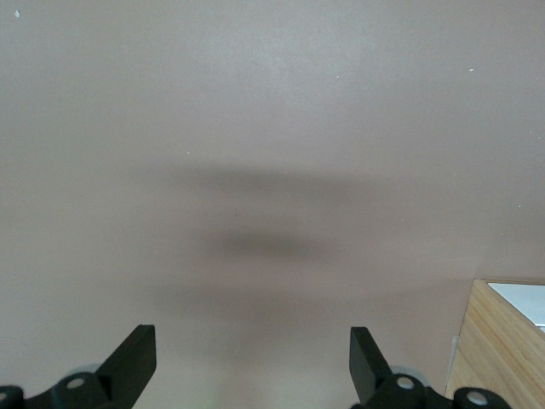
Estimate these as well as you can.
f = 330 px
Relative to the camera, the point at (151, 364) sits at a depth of 15 centimetres.
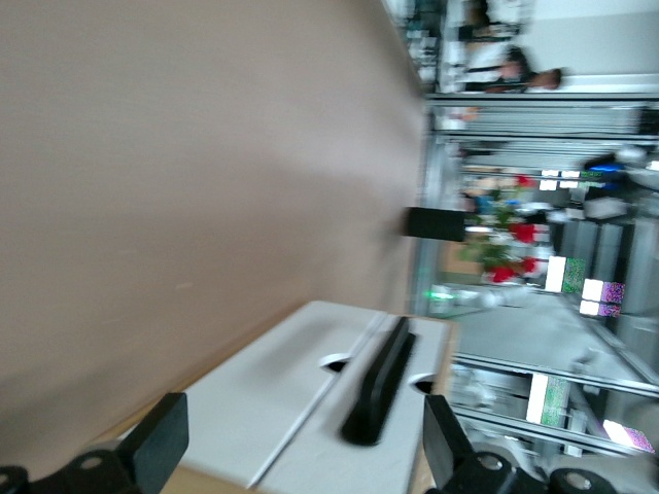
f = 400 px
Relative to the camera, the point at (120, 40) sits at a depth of 24 centimetres.
